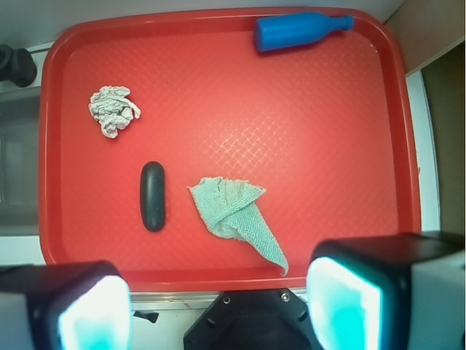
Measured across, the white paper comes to 49 millimetres.
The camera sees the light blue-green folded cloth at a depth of 270 millimetres.
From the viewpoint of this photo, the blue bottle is 275 millimetres away.
